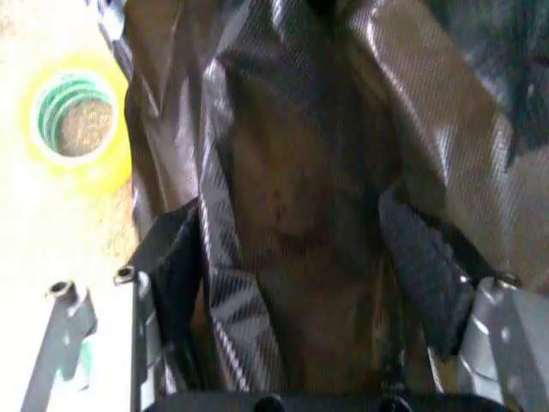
dist the surface at (70, 240) to the surface at (33, 216) (inches)?
I'd say 1.8 inches.
Work out how far the surface at (33, 216) is from the camera's viewpoint. I need it in inches.
I'd estimate 12.5 inches.
Where along the depth axis is the surface at (85, 116), counting from the camera (inches)?
It's about 13.6 inches away.
What depth does the camera see the surface at (102, 93) at (inches)?
About 13.2 inches.
When you look at this photo, can you tell me which of the two, the surface at (79, 107) or the surface at (55, 158), is positioned farther away from the camera that took it?
My answer is the surface at (79, 107).
At what distance from the camera does the surface at (70, 240) appear (inches)?
Maybe 12.7 inches.
Estimate the distance between the camera and the surface at (36, 84). I need it in inches.
Somewhere near 11.9 inches.
